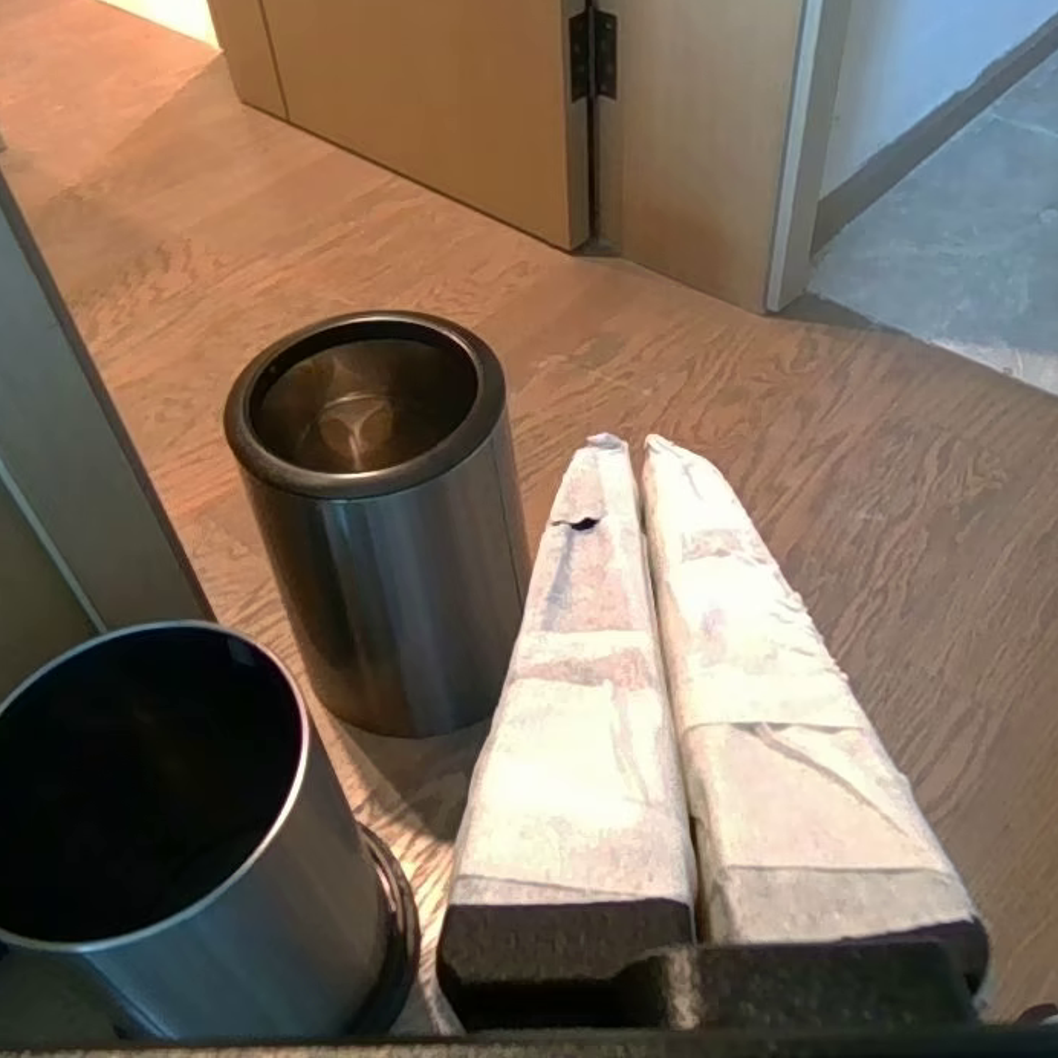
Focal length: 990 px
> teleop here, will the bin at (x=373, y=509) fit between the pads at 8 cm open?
No.
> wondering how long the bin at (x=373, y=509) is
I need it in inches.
14.4
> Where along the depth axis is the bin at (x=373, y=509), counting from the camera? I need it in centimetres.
68.7
